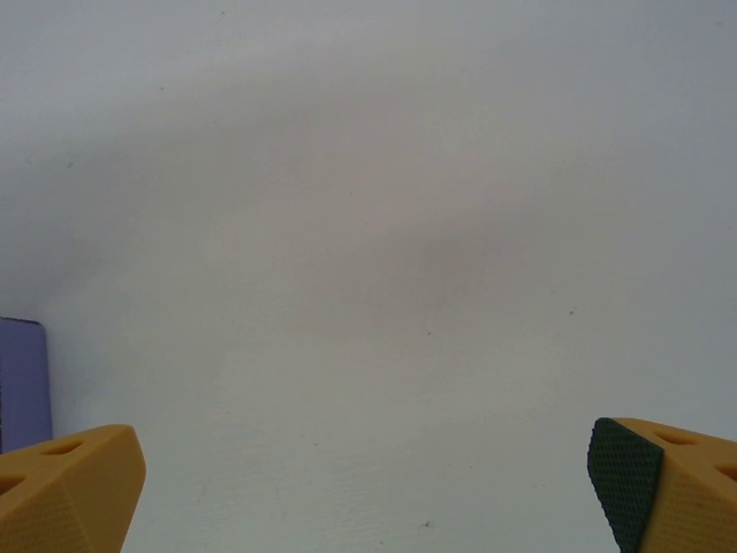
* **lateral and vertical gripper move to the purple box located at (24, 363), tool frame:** left by 20 cm and down by 8 cm
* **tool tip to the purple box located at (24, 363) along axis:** 14 cm
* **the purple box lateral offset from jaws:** left by 20 cm
